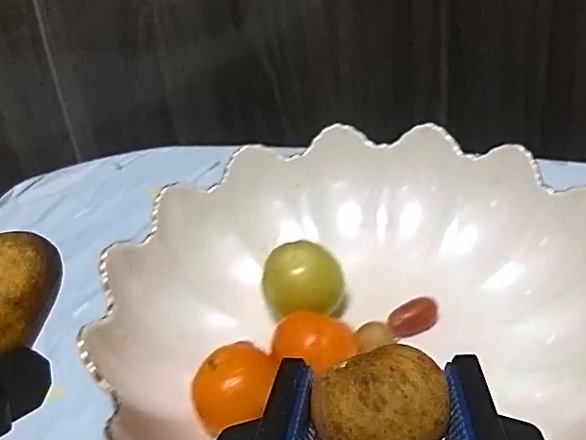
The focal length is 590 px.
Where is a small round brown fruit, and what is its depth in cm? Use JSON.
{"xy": [380, 408], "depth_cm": 10.3}
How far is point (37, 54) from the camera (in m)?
0.484
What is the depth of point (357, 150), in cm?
39.8
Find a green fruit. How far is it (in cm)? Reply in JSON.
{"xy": [300, 278], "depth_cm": 32.0}
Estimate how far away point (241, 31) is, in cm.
57.5
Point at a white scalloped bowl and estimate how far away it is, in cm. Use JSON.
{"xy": [530, 287], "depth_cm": 33.8}
